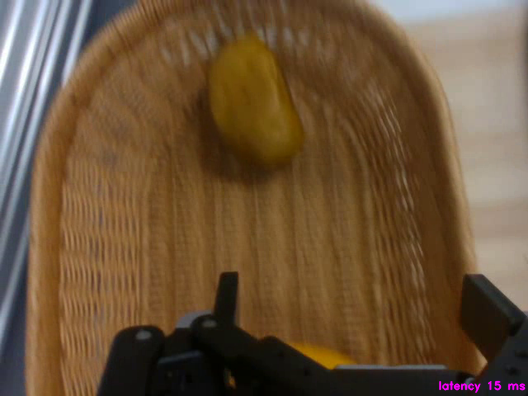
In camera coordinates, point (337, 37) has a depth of 330 mm.
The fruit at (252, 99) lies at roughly 317 mm from the camera.
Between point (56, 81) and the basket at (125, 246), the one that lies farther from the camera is point (56, 81).
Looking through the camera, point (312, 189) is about 355 mm away.
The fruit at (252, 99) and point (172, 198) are 105 mm apart.
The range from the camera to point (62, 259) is 323 mm.
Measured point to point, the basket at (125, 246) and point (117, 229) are 13 mm apart.
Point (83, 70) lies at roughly 324 mm from the camera.
